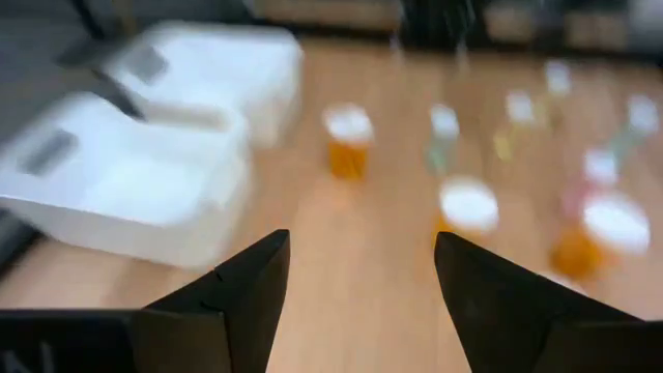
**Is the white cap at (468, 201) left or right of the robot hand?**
Hmm, right.

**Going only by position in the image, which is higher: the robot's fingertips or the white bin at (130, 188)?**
In the image, the white bin at (130, 188) appears higher than the robot's fingertips.

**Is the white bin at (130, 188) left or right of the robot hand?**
Hmm, left.

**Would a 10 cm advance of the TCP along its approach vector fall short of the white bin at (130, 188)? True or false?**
true

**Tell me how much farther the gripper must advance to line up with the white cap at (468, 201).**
Roughly 15.1 cm.

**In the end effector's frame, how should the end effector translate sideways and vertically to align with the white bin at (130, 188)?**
Go 23.4 cm left and 6.7 cm down.

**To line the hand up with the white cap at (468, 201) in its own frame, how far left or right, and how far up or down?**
Shift 9.6 cm right and 4.4 cm down.

